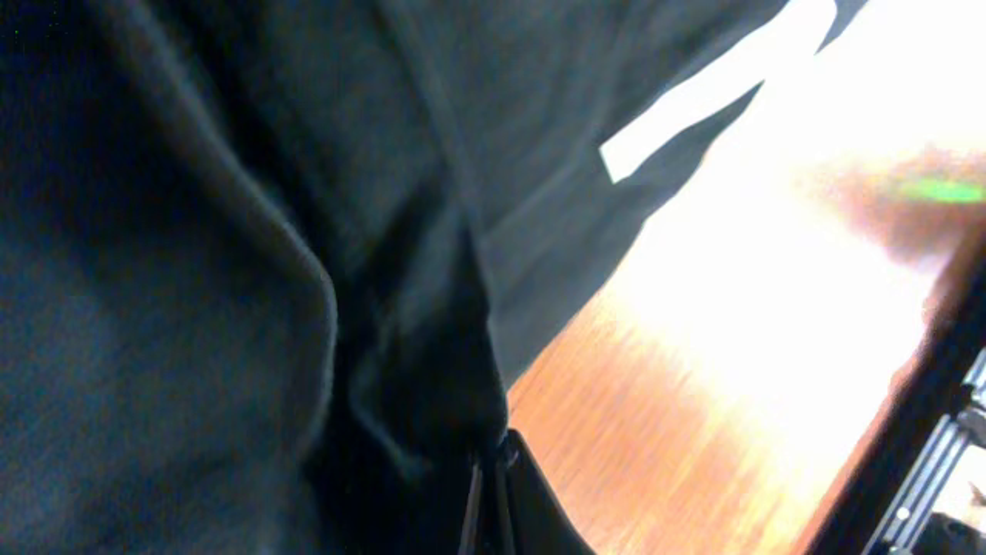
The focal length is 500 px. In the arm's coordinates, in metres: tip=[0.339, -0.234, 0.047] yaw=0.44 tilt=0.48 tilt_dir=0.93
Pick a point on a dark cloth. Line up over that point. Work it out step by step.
Dark cloth: pixel (319, 221)
Going straight down, the gripper lands at: (425, 371)
Gap right in the image ~ -0.024 m
Gap up in the image ~ 0.041 m
Image right, in the arm's axes = (cos(yaw), sin(yaw)) = (cos(0.44), sin(0.44)) = (0.905, 0.426)
Image up, in the arm's axes = (-sin(yaw), cos(yaw)) = (-0.426, 0.905)
Move = gap right * image right + gap up * image up = -0.024 * (0.905, 0.426) + 0.041 * (-0.426, 0.905) = (-0.039, 0.027) m
Goal = tip + move = (0.339, -0.234) + (-0.039, 0.027) = (0.300, -0.207) m
Length of the move = sqrt((-0.039)**2 + 0.027**2) = 0.047 m
Lined up before moving (within 0.02 m)? 0.047 >= 0.02, so no
